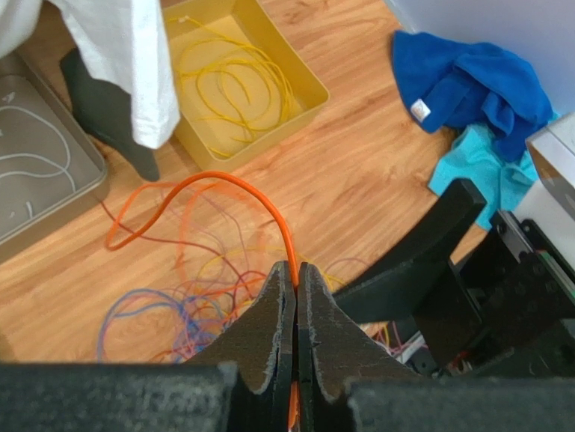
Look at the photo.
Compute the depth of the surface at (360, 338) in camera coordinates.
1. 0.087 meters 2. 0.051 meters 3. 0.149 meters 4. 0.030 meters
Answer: 1.
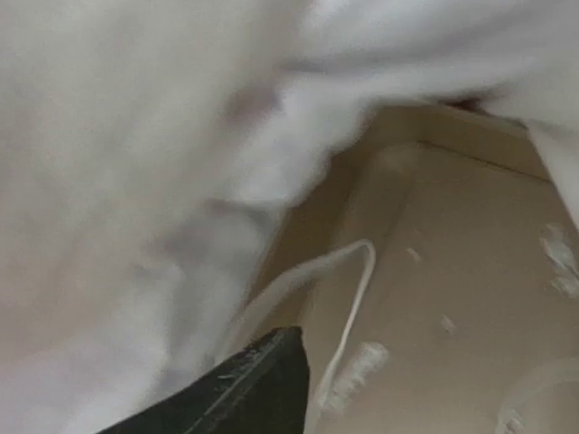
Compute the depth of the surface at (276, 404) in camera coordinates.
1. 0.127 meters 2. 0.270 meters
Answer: 1.
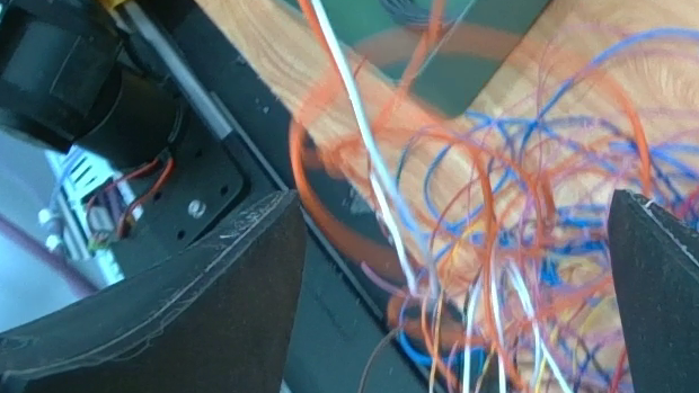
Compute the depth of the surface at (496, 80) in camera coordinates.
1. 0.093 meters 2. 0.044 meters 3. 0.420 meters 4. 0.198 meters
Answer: 3.
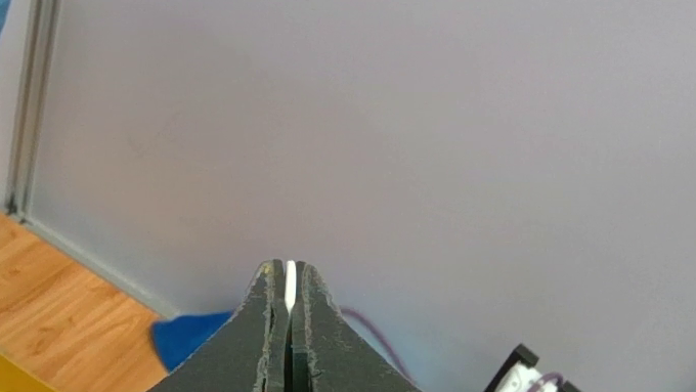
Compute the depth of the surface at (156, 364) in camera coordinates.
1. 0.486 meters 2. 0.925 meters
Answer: 2.
